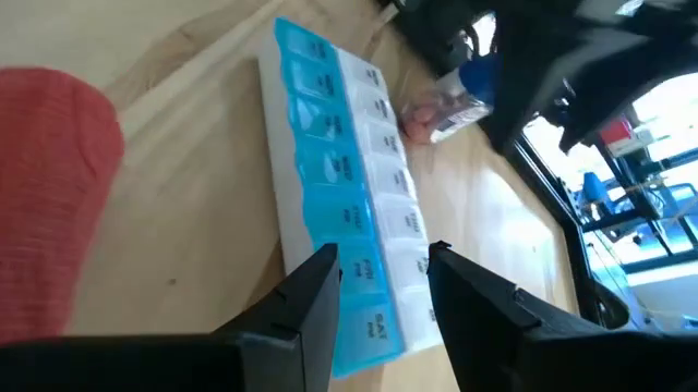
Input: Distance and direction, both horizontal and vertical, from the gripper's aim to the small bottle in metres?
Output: The move is 0.069 m right and 0.027 m up.
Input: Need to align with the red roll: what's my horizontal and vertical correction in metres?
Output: You'd go 0.090 m left and 0.037 m up.
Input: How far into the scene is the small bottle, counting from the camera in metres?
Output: It's 0.280 m away.
